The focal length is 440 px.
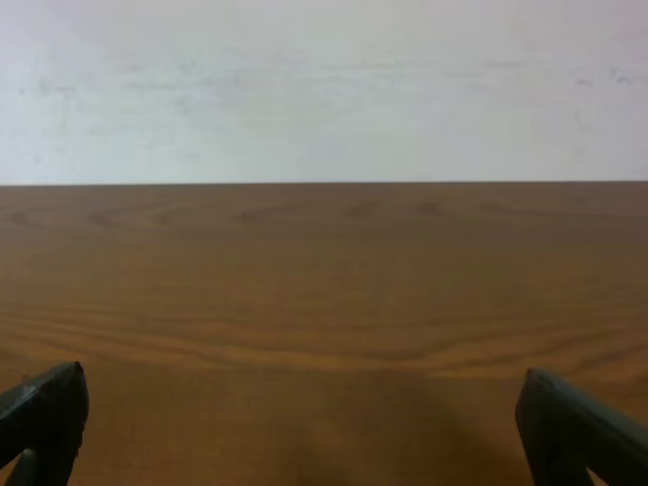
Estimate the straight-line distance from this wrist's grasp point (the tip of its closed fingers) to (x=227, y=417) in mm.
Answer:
219

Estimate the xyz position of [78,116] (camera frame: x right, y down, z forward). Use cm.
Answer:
(-33.8, -17.4, 58.3)

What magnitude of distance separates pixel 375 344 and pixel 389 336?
0.014 meters

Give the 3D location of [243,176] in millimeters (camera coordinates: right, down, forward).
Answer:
(-112, -93, 606)

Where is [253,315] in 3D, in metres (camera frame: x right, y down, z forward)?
(-0.062, 0.062, 0.377)

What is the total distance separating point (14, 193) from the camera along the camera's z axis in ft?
2.019

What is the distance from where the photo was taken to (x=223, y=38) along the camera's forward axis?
519mm

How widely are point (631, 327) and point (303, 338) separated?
0.260 meters

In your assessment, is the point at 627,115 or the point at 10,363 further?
the point at 627,115

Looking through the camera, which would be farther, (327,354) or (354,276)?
(354,276)

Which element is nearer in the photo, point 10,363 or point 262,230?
point 10,363

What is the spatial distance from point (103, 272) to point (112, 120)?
25.1 cm

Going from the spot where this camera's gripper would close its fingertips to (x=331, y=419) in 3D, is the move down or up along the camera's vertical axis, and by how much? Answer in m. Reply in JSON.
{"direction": "down", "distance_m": 0.081}

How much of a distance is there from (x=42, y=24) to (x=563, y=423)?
0.672m

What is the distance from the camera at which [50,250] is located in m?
0.478

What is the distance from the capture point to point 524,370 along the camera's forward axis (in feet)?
1.051

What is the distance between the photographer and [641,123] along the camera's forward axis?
533 millimetres

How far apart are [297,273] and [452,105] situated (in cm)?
28.9

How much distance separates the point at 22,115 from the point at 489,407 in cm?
67.4

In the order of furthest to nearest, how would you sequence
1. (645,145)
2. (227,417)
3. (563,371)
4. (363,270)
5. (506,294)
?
(645,145) > (363,270) > (506,294) > (563,371) > (227,417)

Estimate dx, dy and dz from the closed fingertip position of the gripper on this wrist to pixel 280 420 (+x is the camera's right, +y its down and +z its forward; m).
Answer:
(-0.024, 0.083, 0.193)

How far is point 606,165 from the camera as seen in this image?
561 millimetres

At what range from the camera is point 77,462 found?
10.29 inches

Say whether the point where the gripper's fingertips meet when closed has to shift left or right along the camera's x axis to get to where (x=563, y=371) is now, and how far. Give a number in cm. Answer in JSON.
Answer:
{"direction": "right", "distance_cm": 17.5}

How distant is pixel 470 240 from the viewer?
47.3cm

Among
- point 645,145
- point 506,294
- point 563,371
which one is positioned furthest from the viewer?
point 645,145

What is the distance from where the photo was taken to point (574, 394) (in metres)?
0.082
